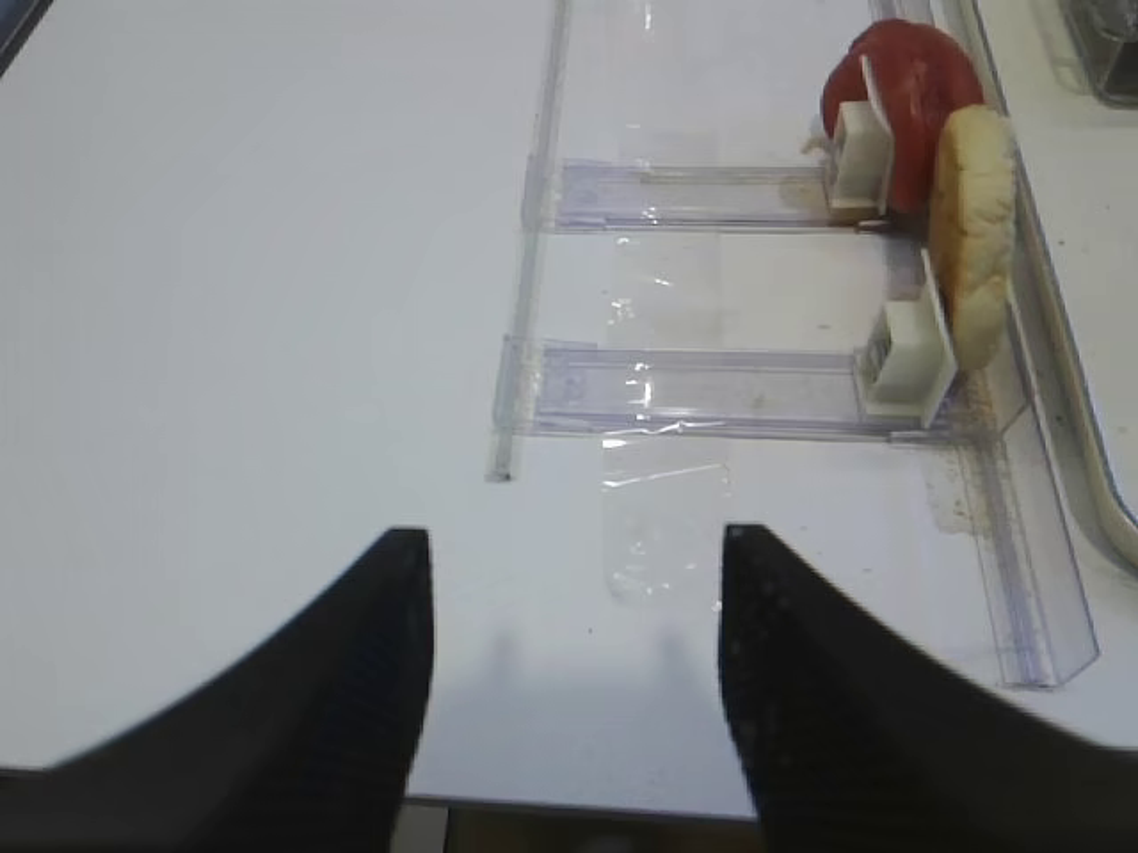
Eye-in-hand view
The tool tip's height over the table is 15.7 cm.
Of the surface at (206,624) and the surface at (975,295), the surface at (975,295) is higher.
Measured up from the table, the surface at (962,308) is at 5.6 cm.
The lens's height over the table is 27.3 cm.
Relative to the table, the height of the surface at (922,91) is 5.8 cm.
